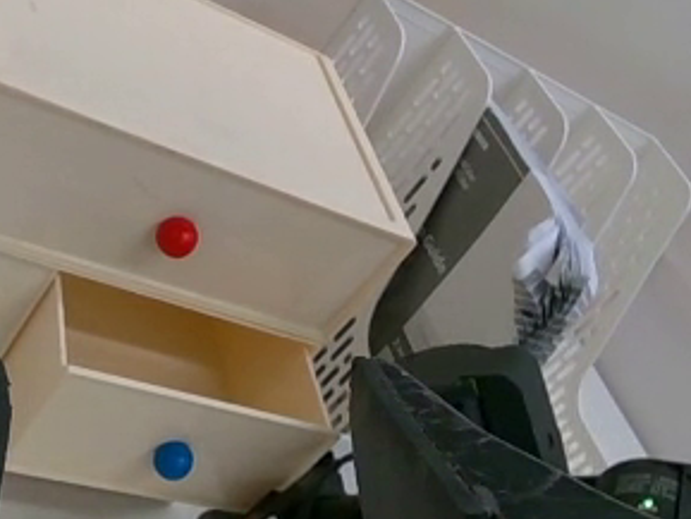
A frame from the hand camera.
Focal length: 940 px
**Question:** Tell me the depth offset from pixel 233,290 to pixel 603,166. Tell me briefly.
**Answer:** The difference in camera distance, pixel 603,166 minus pixel 233,290, is 32.1 cm.

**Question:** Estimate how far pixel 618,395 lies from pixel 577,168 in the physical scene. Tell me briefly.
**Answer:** The vector from pixel 577,168 to pixel 618,395 has a length of 40.6 cm.

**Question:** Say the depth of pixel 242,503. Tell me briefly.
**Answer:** The distance between the lens and pixel 242,503 is 48.2 cm.

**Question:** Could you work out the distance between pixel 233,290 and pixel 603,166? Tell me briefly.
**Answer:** The 3D distance between pixel 233,290 and pixel 603,166 comes to 42.2 cm.

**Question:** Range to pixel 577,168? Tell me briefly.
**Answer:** In this image, the depth of pixel 577,168 is roughly 79.3 cm.

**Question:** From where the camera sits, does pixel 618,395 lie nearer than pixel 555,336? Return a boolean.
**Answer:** False

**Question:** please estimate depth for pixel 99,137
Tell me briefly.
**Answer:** In camera coordinates, pixel 99,137 has a depth of 37.6 cm.

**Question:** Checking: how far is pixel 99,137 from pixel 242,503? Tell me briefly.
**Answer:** The estimated distance from pixel 242,503 to pixel 99,137 is 21.2 cm.

